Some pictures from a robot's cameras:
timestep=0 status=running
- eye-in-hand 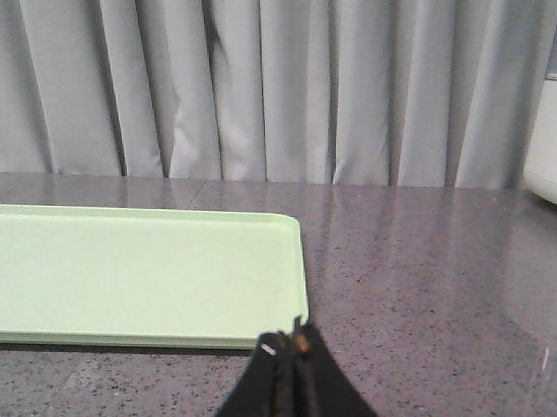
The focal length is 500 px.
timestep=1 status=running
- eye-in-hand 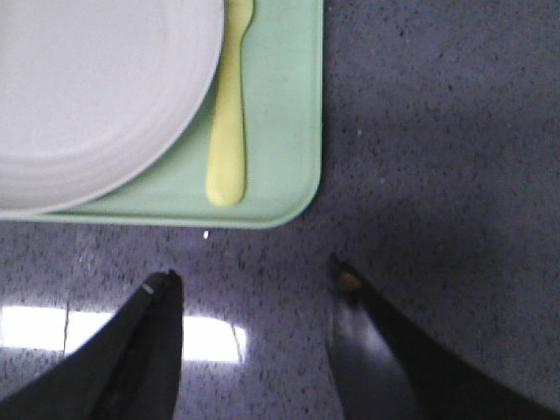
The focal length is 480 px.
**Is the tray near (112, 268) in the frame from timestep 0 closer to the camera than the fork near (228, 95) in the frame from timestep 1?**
no

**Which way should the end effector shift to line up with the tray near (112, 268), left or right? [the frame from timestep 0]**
left

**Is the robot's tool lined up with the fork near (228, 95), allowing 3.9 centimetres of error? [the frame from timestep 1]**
yes

